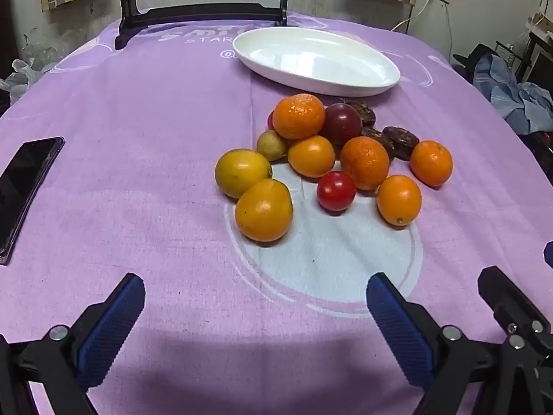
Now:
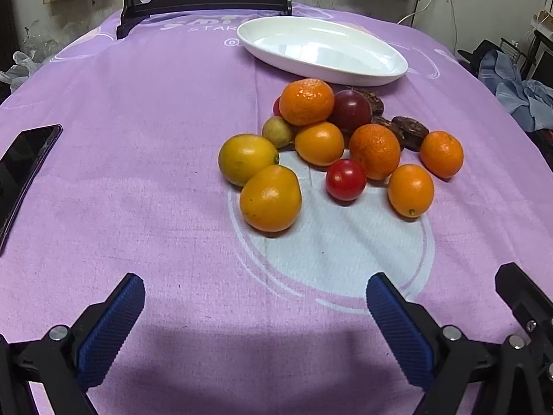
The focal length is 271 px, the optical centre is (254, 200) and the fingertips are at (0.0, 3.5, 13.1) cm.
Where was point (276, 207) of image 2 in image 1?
[268, 219]
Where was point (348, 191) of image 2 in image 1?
[338, 202]
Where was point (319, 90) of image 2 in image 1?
[310, 106]
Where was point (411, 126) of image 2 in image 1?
[402, 136]
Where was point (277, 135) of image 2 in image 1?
[270, 148]
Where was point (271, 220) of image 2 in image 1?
[264, 231]
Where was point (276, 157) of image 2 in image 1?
[269, 170]
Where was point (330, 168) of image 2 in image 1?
[321, 180]
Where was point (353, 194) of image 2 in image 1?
[343, 204]
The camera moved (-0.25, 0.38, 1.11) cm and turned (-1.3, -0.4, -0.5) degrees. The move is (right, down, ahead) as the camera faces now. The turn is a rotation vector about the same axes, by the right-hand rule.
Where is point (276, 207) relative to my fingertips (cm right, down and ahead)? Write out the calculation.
In image 1: (268, 219)
Lens distortion: small
Without the rotation = (268, 219) rotated by (1.3, 0.4, 0.5) degrees = (270, 213)
Shift in x = 270 - 276 = -6 px, too small to triangulate
Depth: about 15.3 cm
Right of the camera = (x - centre x) * depth / focal length = (276 - 254) * 15.3 / 271 = 1.2 cm
Down from the camera = (y - centre y) * depth / focal length = (207 - 200) * 15.3 / 271 = 0.4 cm
Offset = (right, down, depth) - fingertips = (1.2, 0.4, 15.3) - (0.0, 3.5, 13.1) = (1.2, -3.1, 2.2) cm
Is that point where the fingertips would close? no
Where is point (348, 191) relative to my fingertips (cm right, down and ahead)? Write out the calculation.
In image 1: (338, 202)
Lens distortion: small
Without the rotation = (338, 202) rotated by (1.3, 0.4, 0.5) degrees = (340, 197)
Shift in x = 340 - 348 = -8 px, too small to triangulate
Depth: about 17.7 cm
Right of the camera: about 6.4 cm
Down from the camera: about -0.6 cm
Offset = (right, down, depth) - fingertips = (6.4, -0.6, 17.7) - (0.0, 3.5, 13.1) = (6.4, -4.1, 4.6) cm
Is that point where the fingertips would close? no
